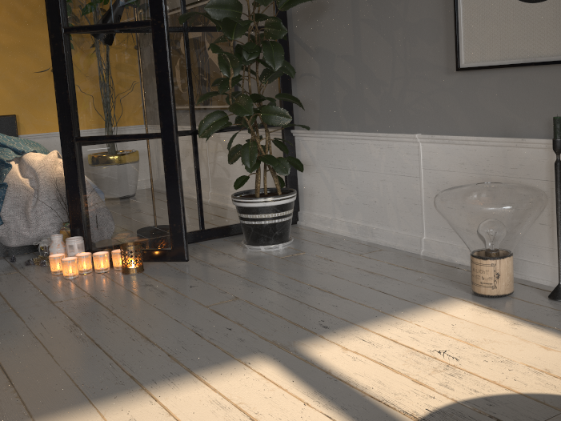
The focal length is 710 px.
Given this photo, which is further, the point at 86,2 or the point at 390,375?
the point at 86,2

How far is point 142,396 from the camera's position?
211 cm

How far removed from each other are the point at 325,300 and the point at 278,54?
132 centimetres

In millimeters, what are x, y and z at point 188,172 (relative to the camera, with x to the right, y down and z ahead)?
(-525, -219, 4090)

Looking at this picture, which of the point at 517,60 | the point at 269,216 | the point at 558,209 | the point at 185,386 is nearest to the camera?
the point at 185,386

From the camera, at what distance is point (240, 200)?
3.78m

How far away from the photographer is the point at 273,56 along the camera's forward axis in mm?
3513

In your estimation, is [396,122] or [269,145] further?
[269,145]

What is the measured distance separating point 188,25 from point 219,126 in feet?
2.54

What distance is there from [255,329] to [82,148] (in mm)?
1637

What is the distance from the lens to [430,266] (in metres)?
3.25

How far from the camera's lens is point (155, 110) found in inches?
140

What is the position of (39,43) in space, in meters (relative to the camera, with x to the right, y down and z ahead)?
(-2.06, -1.43, 6.13)

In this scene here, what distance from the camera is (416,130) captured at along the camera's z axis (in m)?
3.41

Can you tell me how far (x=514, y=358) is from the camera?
2.14 m

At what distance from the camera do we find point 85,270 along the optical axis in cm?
359

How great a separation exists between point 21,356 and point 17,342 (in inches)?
6.5

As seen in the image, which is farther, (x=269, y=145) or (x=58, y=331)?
(x=269, y=145)

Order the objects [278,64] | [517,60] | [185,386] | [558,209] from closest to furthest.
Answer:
[185,386], [558,209], [517,60], [278,64]

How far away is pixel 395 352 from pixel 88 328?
120 cm

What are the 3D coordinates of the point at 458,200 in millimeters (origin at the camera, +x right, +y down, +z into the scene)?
(660, -37, 2599)

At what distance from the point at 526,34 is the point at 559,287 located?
3.27 ft

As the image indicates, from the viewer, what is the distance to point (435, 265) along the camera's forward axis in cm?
327
